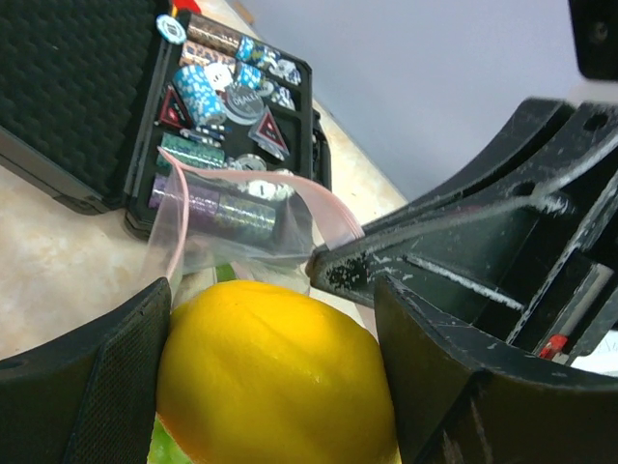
**Question:** Pick the farther one: point [301, 239] or point [129, 198].
**Answer:** Point [129, 198].

**Question:** Is point [424, 106] less than 1500 millimeters from the camera? Reply YES or NO.
**Answer:** YES.

**Question:** Looking at this photo, what's the depth of point [541, 302]? [millimetres] No need to be exact.
**Answer:** Somewhere near 162 millimeters.

**Question:** Guess how far point [19, 193] is from the lens. [millimetres] No need to be exact.
**Answer:** It's 395 millimeters away.

**Question:** Determine the distance from point [134, 27] to point [541, 302]. [millimetres] No need to be exact.
**Answer:** Approximately 509 millimeters.

**Question:** Is point [256, 168] more distant from the camera than 400 millimeters? Reply YES or NO.
**Answer:** YES.

**Question:** Quick one: depth of point [134, 27]? [millimetres] No need to be exact.
**Answer:** Looks like 478 millimeters.

**Question:** How distant is point [19, 193] from point [129, 198]? [millimetres] No need to be exact.
**Answer:** I get 113 millimeters.

